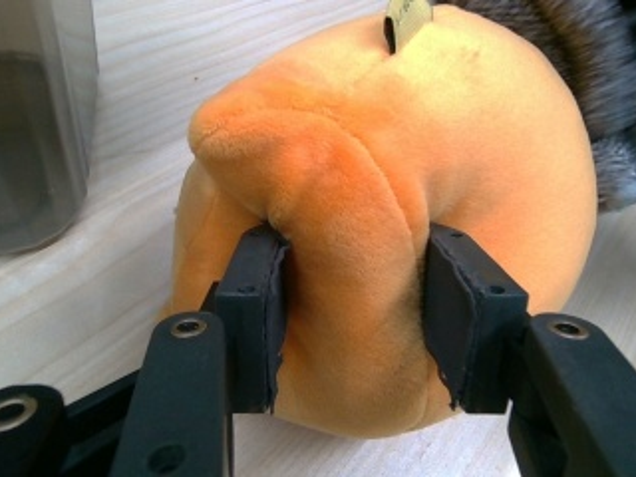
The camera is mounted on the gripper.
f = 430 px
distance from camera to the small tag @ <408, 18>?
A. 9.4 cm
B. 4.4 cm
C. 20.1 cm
A.
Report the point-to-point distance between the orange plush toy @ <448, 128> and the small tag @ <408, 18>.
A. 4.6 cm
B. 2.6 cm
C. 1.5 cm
B.
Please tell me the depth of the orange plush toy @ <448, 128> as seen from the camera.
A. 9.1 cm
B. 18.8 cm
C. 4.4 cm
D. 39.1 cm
A.
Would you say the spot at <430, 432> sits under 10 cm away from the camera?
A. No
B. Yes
A.
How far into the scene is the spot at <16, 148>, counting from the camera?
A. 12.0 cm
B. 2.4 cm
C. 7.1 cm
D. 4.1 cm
A.
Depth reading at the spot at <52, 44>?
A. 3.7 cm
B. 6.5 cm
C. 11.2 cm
C.
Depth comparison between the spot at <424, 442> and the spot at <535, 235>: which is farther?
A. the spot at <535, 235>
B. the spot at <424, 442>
B.
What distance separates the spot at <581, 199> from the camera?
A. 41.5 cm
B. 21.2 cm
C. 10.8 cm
C.
